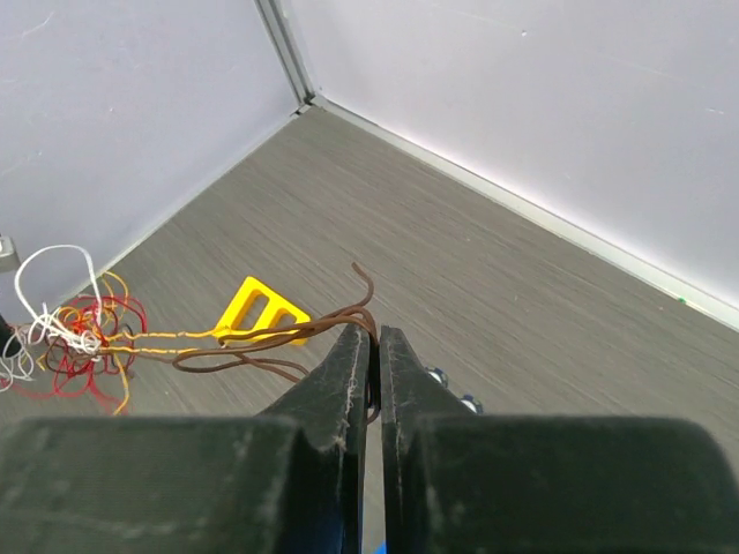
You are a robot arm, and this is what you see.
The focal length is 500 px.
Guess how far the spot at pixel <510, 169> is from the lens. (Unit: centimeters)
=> Roughly 66.7 cm from the viewpoint.
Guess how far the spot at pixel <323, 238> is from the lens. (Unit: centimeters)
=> Roughly 72.8 cm from the viewpoint.
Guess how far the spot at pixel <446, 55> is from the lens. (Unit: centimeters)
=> Roughly 60.9 cm from the viewpoint.
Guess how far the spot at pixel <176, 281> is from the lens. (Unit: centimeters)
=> Roughly 75.1 cm from the viewpoint.
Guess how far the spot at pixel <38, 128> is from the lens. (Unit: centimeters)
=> Roughly 70.7 cm from the viewpoint.
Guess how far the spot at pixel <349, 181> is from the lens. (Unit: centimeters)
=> Roughly 78.0 cm from the viewpoint.
